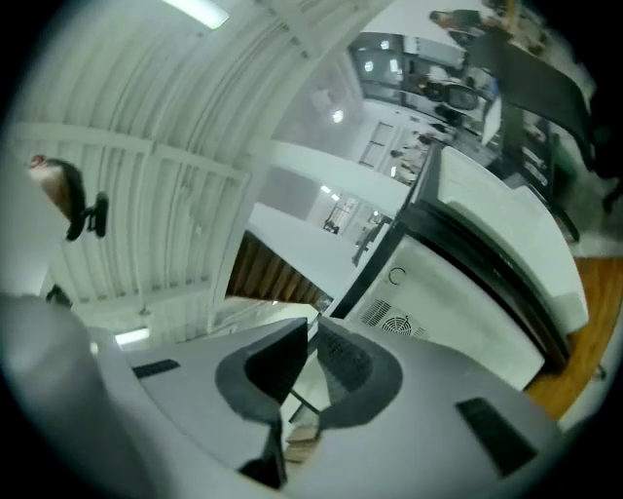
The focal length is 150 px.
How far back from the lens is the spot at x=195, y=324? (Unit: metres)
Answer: 2.3 metres.
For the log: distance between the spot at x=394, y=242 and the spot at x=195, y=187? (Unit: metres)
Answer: 1.9 metres.
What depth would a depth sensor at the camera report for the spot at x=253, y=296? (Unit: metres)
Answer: 2.9 metres.
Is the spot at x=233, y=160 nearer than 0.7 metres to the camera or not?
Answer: No.
